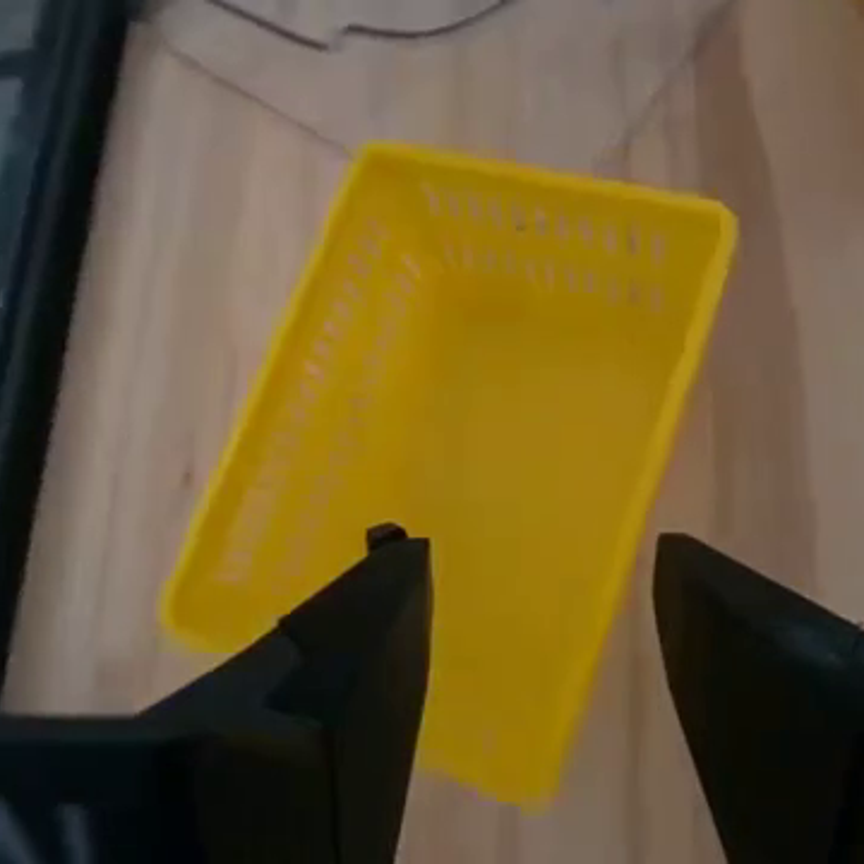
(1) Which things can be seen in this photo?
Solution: A yellow plastic basket, a wooden surface, thin dark cables, a black edge along the left and two black gripper fingers.
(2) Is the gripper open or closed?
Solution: Open
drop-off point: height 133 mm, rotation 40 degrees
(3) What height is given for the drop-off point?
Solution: 133 mm
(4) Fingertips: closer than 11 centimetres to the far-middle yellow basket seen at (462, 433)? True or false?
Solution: false
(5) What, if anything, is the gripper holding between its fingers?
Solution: Nothing
